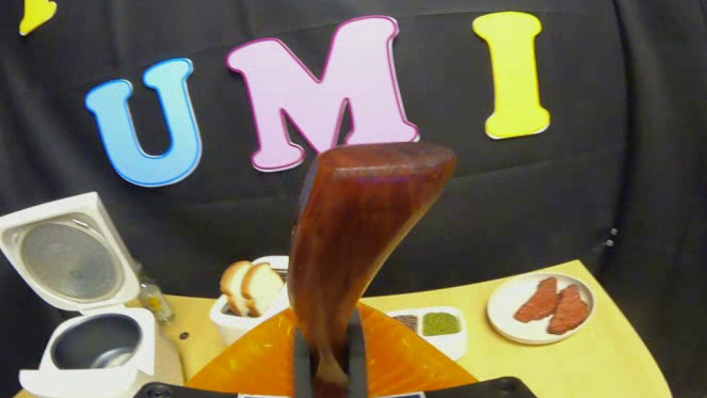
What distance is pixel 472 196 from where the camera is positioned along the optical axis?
2.450 ft

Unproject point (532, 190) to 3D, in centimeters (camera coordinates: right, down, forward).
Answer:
(42.9, -0.9, 74.3)

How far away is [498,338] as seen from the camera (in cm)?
51.4

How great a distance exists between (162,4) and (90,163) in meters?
0.508

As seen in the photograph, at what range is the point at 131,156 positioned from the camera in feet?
2.348

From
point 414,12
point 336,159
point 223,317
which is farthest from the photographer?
point 414,12

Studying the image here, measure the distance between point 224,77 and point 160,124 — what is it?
20.8cm

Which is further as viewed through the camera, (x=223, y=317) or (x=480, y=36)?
(x=480, y=36)

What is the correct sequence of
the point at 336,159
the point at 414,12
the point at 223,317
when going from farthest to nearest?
the point at 414,12
the point at 223,317
the point at 336,159

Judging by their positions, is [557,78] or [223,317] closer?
[223,317]

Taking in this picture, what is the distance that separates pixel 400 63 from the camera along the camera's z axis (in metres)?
0.639

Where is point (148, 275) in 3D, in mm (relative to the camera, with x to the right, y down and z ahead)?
(-589, 280, 859)

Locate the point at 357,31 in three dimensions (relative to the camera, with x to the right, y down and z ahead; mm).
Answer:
(14, -377, 611)

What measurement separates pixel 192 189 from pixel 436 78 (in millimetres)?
623

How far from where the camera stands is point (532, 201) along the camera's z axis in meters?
0.753

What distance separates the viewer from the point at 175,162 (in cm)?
72.7

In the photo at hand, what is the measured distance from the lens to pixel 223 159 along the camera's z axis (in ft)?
2.374

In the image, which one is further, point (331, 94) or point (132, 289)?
point (331, 94)

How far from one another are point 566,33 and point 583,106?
0.657ft

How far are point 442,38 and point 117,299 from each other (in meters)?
0.857

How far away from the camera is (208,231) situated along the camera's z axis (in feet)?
2.618

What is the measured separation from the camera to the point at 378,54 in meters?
0.631

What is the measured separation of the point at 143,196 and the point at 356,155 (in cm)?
86.8
